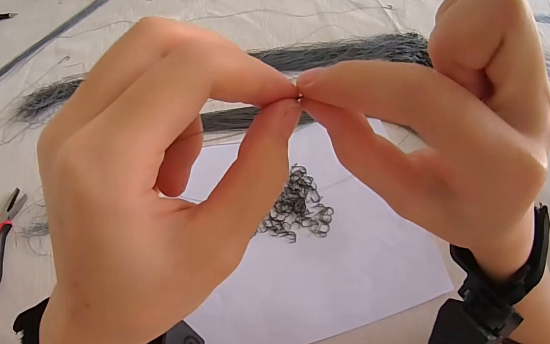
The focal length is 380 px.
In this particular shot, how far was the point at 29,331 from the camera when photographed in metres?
0.14

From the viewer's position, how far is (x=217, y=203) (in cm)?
11.8

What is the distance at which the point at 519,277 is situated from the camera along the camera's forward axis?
0.17m

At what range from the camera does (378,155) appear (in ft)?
0.44

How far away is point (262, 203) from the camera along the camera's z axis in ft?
0.41

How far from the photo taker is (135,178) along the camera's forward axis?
0.10 m

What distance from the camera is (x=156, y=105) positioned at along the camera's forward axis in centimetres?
9.5

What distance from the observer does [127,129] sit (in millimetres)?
92

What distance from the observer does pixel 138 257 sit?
0.10m
